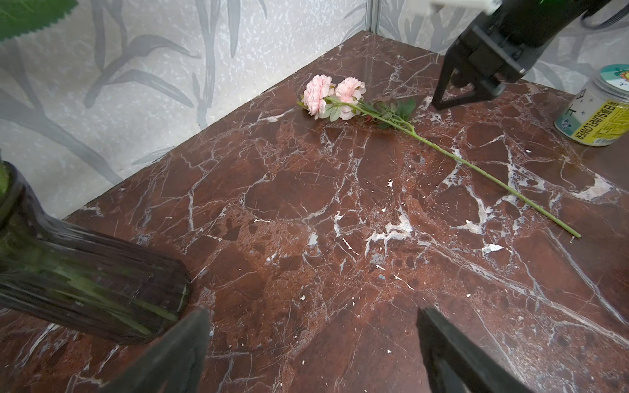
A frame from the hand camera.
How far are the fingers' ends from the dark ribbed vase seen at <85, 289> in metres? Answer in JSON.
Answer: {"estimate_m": 0.236}
